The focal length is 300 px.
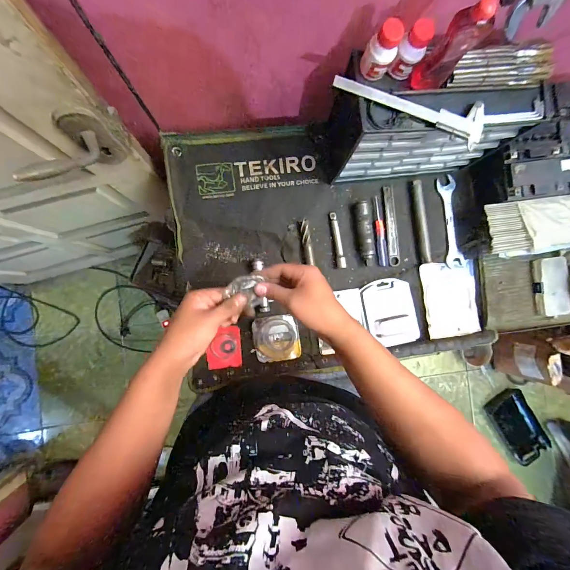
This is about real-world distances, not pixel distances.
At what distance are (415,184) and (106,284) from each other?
4.001 ft

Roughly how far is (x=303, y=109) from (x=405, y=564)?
652 millimetres

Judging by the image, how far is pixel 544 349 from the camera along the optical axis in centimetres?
114.3

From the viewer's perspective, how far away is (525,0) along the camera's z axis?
10.04 inches

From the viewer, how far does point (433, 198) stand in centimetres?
66.3

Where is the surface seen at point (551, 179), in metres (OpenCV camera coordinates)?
(0.517, -0.204, 0.581)

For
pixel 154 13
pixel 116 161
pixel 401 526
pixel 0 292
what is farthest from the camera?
pixel 0 292

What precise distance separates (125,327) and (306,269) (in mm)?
1144

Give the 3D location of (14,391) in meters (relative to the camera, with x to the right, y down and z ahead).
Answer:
(-1.144, 0.451, 1.270)

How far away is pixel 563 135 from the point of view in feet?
1.90

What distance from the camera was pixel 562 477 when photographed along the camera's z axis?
4.600 ft

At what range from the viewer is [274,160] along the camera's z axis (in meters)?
0.63

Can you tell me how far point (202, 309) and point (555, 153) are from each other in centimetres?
71.1

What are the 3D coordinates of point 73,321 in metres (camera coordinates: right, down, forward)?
(-0.891, 0.153, 1.261)

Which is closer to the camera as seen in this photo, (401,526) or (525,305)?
(401,526)

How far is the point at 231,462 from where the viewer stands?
30.4 cm

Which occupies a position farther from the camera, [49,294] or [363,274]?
[49,294]

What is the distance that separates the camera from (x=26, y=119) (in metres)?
0.40

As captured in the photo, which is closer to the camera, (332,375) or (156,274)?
(332,375)

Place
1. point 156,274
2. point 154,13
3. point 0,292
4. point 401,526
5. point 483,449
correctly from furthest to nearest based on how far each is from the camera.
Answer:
1. point 0,292
2. point 156,274
3. point 154,13
4. point 483,449
5. point 401,526

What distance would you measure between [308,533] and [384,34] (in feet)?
1.75

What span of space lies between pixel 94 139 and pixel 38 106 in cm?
7.1

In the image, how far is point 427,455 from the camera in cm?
33.7
